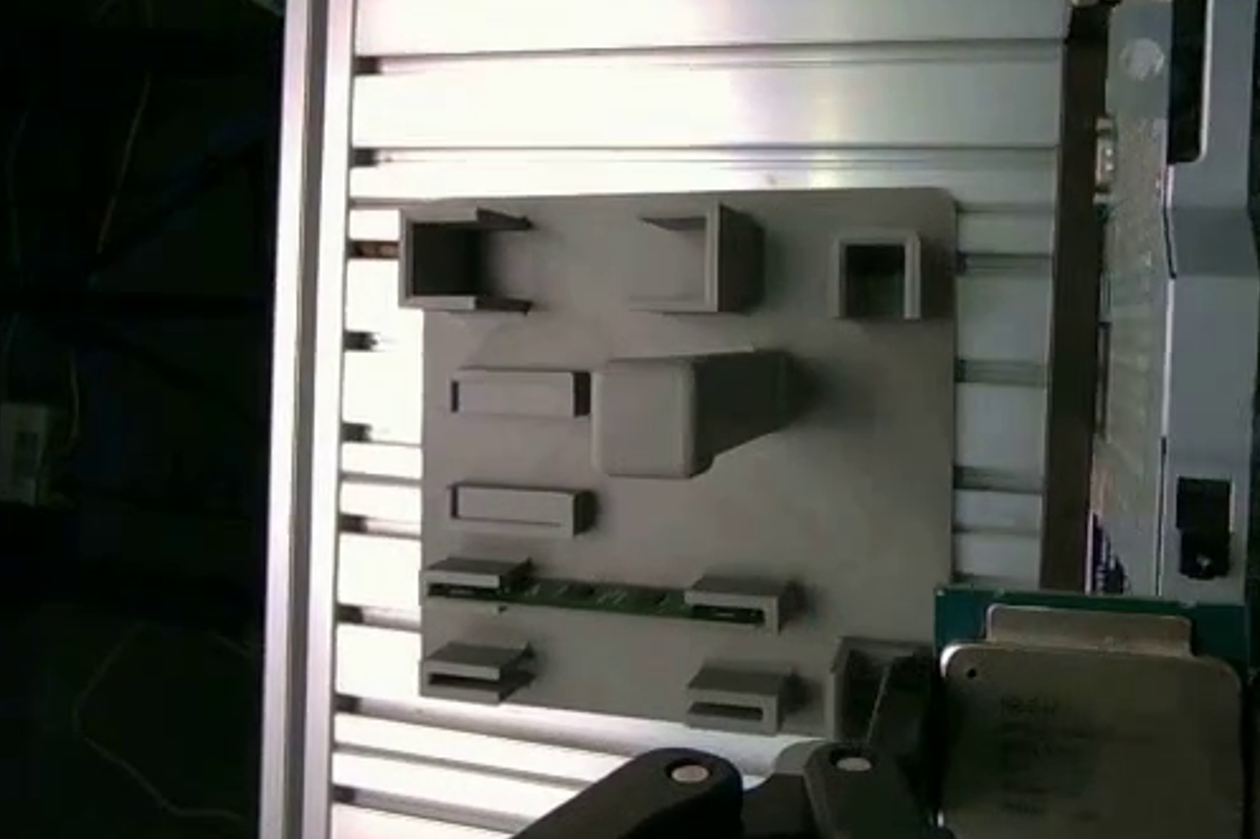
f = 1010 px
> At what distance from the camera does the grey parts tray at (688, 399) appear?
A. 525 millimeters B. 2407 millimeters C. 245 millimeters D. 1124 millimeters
C
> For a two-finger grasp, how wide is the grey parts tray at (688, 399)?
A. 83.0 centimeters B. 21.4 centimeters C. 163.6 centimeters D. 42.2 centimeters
B
